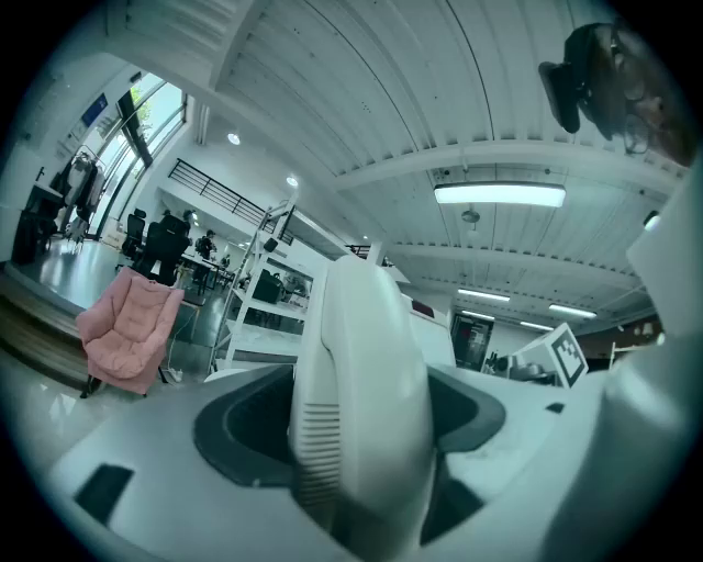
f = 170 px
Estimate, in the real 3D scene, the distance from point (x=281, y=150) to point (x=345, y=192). 1062 millimetres
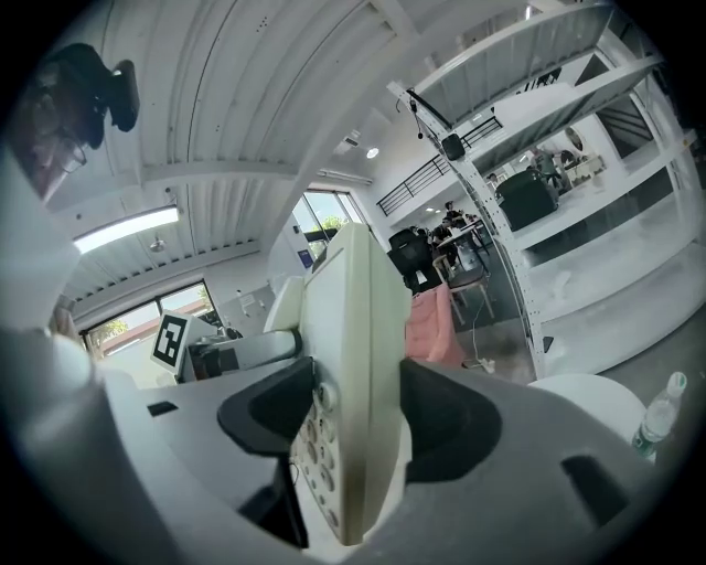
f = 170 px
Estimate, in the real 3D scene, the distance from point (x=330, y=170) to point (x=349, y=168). 1344 millimetres
